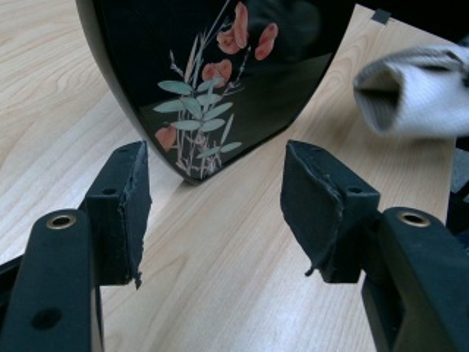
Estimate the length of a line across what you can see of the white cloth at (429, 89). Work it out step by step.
Real size ≈ 5.4 cm
Edges: (429, 46), (429, 137)
Size in pixels = 137 − 46 = 91 px
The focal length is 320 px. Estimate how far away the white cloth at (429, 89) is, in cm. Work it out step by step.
Depth = focal length × real size ÷ size in pixels = 320 × 5.4 ÷ 91 = 19.0 cm
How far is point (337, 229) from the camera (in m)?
0.08
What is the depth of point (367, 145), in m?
0.25
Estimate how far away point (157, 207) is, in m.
0.18
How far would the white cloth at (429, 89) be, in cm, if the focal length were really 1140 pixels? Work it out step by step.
Depth = focal length × real size ÷ size in pixels = 1140 × 5.4 ÷ 91 = 67.6 cm
